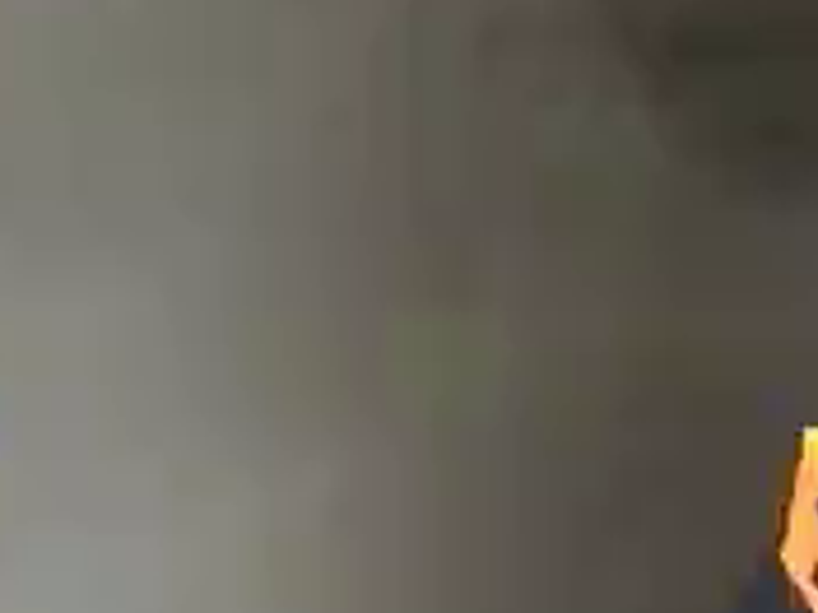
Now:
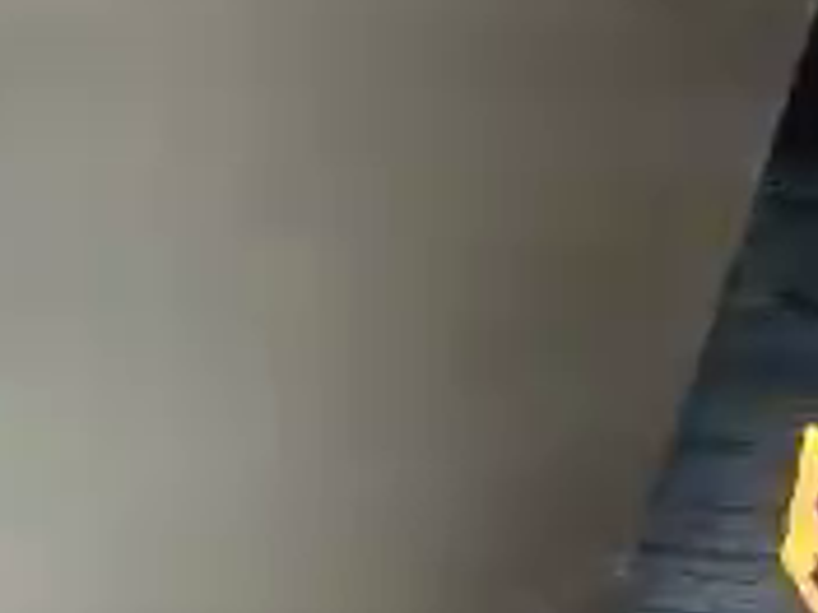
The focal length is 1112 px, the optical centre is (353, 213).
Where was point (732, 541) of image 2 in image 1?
out of view
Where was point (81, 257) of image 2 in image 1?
out of view
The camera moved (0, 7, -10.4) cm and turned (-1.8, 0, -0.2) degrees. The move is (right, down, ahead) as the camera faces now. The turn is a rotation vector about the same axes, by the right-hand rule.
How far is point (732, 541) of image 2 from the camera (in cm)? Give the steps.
Same point in image 1: out of view, so can't triangulate
Estimated depth ≈ 119.9 cm
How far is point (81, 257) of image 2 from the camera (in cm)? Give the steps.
Same point in image 1: out of view, so can't triangulate
Estimated depth ≈ 44.7 cm
